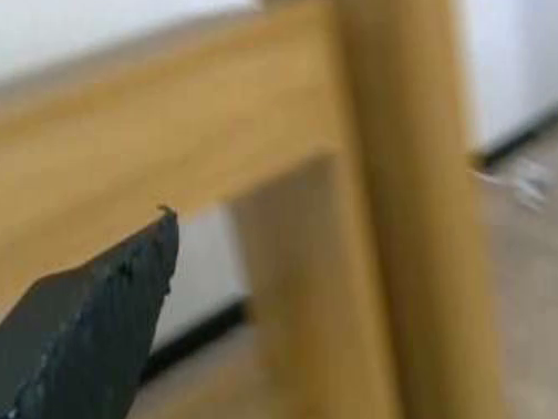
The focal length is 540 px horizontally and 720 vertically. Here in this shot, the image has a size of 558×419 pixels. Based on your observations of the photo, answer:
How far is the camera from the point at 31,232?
0.353 m

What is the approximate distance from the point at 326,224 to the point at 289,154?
9.0 centimetres

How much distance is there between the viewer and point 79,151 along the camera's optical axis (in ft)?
1.172

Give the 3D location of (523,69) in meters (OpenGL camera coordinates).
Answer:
(0.675, 0.294, -1.412)

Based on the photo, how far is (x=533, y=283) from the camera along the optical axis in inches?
36.50

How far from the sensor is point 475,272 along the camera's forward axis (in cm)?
48.8

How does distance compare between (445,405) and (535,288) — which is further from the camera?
(535,288)

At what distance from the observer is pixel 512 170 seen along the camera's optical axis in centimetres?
133.6

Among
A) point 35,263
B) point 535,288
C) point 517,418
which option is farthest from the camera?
point 535,288

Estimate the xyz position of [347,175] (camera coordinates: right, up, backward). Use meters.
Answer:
(0.058, 0.021, -0.449)

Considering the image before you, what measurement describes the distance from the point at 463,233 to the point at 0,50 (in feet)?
2.461

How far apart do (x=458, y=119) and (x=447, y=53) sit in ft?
0.146

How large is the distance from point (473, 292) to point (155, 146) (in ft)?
0.998

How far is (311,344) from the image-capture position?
630 mm

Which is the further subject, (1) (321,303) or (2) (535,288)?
(2) (535,288)

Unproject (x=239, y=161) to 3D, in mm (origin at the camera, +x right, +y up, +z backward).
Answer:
(-27, 26, -402)

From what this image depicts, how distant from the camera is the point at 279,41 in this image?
404 millimetres

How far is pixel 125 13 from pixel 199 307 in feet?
1.400

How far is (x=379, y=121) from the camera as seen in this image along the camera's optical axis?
52.3 centimetres

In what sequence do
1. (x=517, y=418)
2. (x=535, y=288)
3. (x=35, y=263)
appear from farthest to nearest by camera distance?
(x=535, y=288) > (x=517, y=418) > (x=35, y=263)

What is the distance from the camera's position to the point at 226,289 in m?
1.114

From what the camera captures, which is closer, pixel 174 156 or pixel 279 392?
pixel 174 156

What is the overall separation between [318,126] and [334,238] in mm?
88
